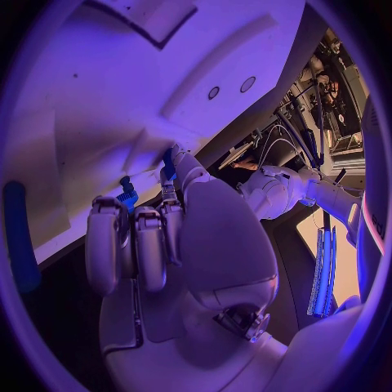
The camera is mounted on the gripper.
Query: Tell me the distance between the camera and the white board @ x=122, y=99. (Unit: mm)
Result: 46 millimetres
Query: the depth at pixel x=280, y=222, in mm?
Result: 2129 millimetres
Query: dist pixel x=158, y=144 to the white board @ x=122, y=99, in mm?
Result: 60 millimetres
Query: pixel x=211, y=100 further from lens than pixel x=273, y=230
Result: no
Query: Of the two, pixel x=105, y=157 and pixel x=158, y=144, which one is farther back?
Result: pixel x=158, y=144
